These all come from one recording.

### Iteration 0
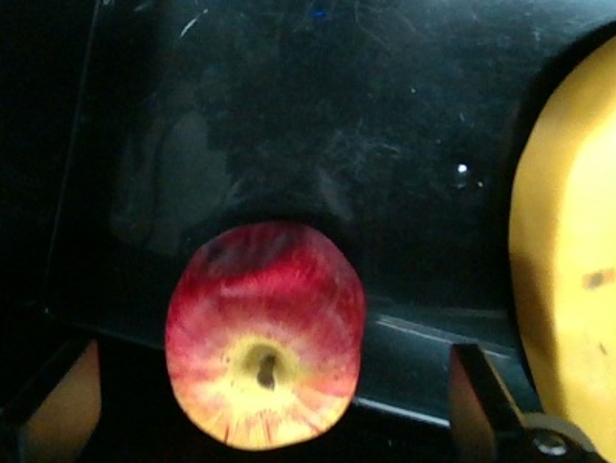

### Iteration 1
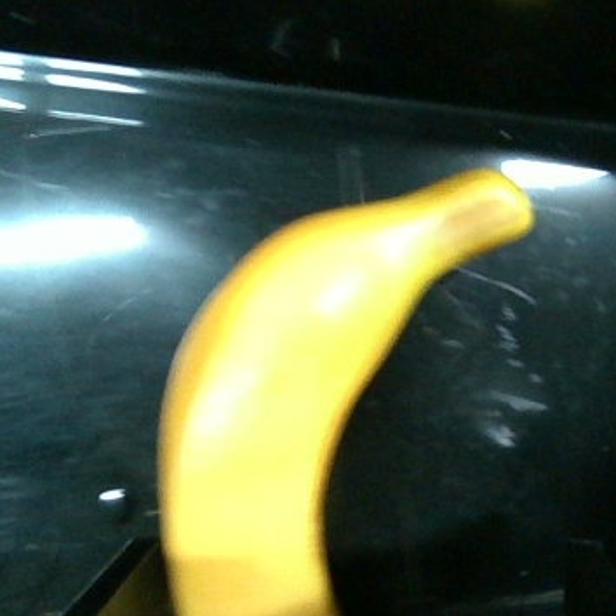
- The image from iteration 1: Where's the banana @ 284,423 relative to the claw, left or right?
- That's left.
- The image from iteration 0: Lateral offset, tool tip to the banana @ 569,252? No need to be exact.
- Looks like 10cm right.
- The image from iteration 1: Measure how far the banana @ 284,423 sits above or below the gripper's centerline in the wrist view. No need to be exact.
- A correction of 5cm up.
